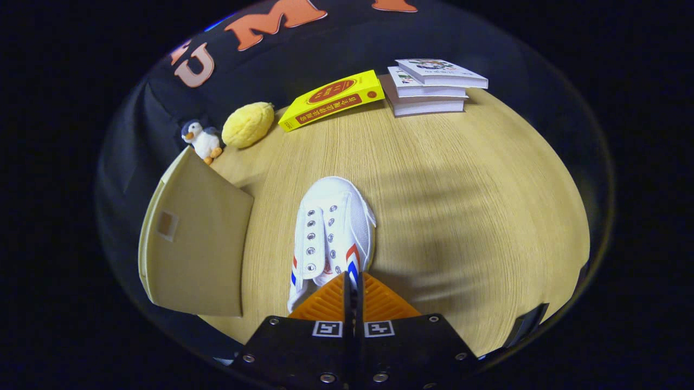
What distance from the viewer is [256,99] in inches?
22.76

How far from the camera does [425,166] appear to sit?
0.236 metres

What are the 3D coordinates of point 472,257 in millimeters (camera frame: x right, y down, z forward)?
(128, 67, 151)

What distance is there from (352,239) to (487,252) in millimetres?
150

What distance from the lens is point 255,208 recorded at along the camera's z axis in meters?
0.289

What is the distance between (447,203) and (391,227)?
0.078 m

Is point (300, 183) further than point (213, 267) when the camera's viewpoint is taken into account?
Yes

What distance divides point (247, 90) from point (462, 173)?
85.5 cm

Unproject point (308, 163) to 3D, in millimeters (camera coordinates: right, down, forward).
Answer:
(-81, -81, 313)

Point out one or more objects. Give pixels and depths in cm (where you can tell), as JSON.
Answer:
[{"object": "wooden table", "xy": [460, 216], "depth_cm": 18.1}, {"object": "white canvas shoe", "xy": [332, 227], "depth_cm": 17.5}, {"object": "yellow lemon-shaped plush", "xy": [248, 124], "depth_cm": 37.5}, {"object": "beige storage box", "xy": [195, 243]}, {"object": "yellow book", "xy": [332, 100], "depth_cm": 33.1}, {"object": "small penguin toy", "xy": [201, 141]}]

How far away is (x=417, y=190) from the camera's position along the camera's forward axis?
219 millimetres

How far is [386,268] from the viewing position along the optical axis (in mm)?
174

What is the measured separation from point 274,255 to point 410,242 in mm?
182

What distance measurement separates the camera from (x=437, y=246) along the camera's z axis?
171mm

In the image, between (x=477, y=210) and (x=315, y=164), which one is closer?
(x=477, y=210)

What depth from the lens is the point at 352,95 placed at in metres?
0.317

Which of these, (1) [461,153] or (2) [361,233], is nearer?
(2) [361,233]

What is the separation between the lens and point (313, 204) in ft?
0.665
